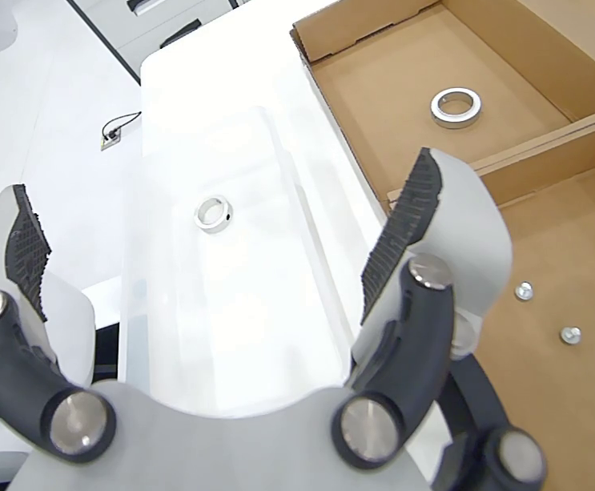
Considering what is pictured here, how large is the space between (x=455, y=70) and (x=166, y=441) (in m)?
0.523

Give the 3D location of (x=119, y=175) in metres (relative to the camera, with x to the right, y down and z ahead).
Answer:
(-0.814, -0.297, 1.614)

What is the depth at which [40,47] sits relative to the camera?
2.513 meters

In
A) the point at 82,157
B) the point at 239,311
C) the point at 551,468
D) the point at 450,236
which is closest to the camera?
the point at 450,236

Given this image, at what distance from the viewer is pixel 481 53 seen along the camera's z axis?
18.49 inches

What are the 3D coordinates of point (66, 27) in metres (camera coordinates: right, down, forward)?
(-1.832, -1.688, 2.516)

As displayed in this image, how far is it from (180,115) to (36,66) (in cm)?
272.5

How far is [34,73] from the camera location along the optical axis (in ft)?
7.732

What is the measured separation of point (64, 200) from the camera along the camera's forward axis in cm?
167.5

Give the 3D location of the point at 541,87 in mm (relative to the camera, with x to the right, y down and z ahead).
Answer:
(263, -167, 423)

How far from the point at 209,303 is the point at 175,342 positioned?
0.056m

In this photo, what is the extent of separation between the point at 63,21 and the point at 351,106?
3321 mm

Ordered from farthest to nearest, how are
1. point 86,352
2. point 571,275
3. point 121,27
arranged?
1. point 121,27
2. point 86,352
3. point 571,275

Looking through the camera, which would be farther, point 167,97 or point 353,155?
point 167,97

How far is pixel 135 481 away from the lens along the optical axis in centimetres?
5.5

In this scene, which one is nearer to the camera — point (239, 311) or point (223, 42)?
point (239, 311)

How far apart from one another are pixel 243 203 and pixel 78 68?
7.934 feet

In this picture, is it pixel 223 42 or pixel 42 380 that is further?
pixel 223 42

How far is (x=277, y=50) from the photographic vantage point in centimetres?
59.0

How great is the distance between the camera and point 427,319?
7.8 cm

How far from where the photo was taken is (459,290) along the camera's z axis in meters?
0.088

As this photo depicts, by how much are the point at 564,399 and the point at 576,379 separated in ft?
0.059

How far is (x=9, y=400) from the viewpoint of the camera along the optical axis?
0.060 m
